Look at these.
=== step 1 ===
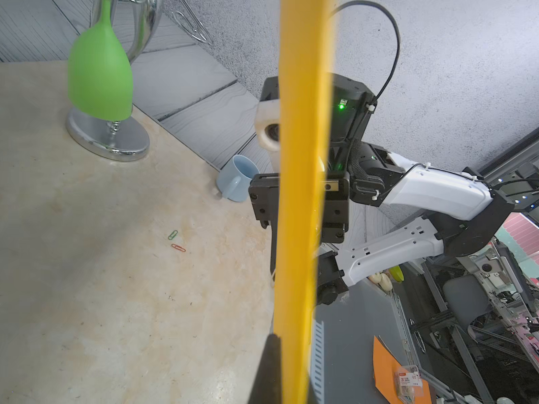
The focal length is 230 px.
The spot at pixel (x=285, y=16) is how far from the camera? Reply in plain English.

Looking through the camera, the spot at pixel (x=285, y=16) is about 6.6cm away.

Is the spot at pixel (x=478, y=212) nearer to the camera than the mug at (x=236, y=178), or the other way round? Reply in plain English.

In the comparison between the mug at (x=236, y=178) and the spot at pixel (x=478, y=212), the closer to the camera is the spot at pixel (x=478, y=212).

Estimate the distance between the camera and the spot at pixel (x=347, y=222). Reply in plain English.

Along the camera's viewing axis, the spot at pixel (x=347, y=222) is 22.0cm out.

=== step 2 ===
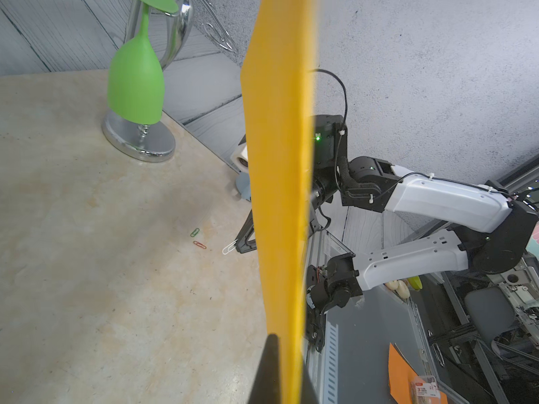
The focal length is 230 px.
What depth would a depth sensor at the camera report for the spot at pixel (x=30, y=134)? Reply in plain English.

Judging by eye, the spot at pixel (x=30, y=134) is 40.1cm from the camera.

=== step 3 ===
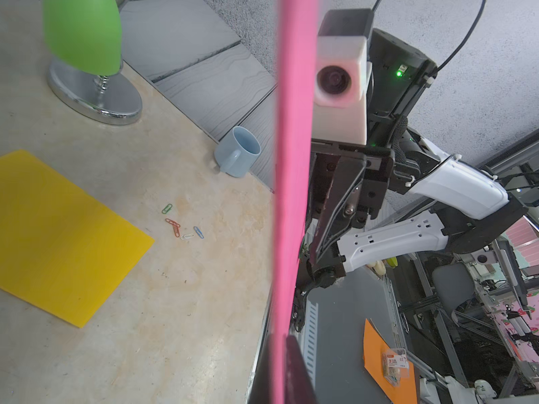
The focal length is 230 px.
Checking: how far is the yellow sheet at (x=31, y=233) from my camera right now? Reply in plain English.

Seen from the camera, the yellow sheet at (x=31, y=233) lies at a depth of 28.4cm.

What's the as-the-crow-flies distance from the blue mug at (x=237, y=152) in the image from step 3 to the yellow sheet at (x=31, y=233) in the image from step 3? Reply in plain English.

Between the blue mug at (x=237, y=152) in the image from step 3 and the yellow sheet at (x=31, y=233) in the image from step 3, the distance is 37.5cm.

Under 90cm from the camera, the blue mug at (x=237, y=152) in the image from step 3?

yes

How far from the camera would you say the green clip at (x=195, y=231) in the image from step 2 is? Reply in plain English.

The distance from the camera to the green clip at (x=195, y=231) in the image from step 2 comes out to 47.7cm.

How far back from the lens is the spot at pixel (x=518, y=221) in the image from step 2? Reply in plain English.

The spot at pixel (x=518, y=221) in the image from step 2 is at a depth of 32.7cm.

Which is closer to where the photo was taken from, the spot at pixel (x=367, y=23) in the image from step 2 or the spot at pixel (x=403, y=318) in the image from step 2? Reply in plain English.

The spot at pixel (x=367, y=23) in the image from step 2 and the spot at pixel (x=403, y=318) in the image from step 2 differ in depth, and the closer of them is the spot at pixel (x=367, y=23) in the image from step 2.

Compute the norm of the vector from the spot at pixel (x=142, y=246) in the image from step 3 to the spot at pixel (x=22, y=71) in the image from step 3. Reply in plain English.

The spot at pixel (x=22, y=71) in the image from step 3 lies at a distance from the spot at pixel (x=142, y=246) in the image from step 3 of about 33.3cm.

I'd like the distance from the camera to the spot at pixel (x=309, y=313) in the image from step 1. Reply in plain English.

The spot at pixel (x=309, y=313) in the image from step 1 lies at roughly 7.1cm from the camera.

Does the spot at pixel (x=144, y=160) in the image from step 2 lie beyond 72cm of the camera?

no

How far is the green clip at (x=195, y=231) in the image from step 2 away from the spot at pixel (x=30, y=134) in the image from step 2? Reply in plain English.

The straight-line distance between the green clip at (x=195, y=231) in the image from step 2 and the spot at pixel (x=30, y=134) in the image from step 2 is 31.0cm.

